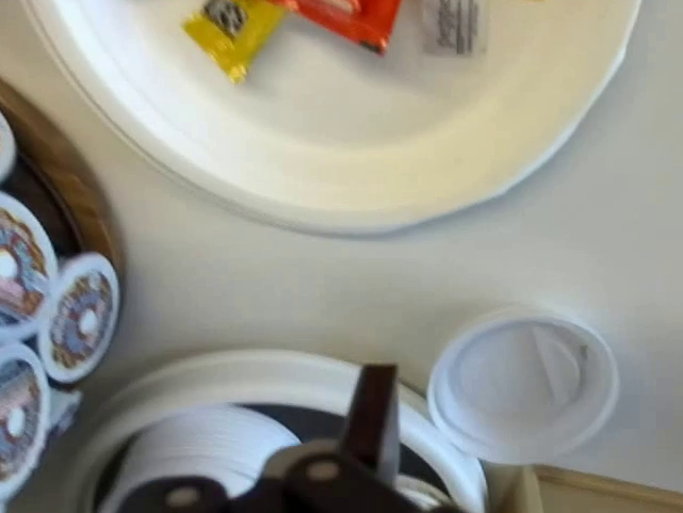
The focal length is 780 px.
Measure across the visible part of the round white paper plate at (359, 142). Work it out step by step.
Actual size: about 20.0 cm
Opposite edges: (81, 90), (616, 69)
Size in the image = sqrt((616 - 81)^2 + (90 - 69)^2) = 535 px
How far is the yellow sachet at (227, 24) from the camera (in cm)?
27.9
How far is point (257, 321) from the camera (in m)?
0.374
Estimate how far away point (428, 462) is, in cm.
38.8
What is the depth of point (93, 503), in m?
0.377
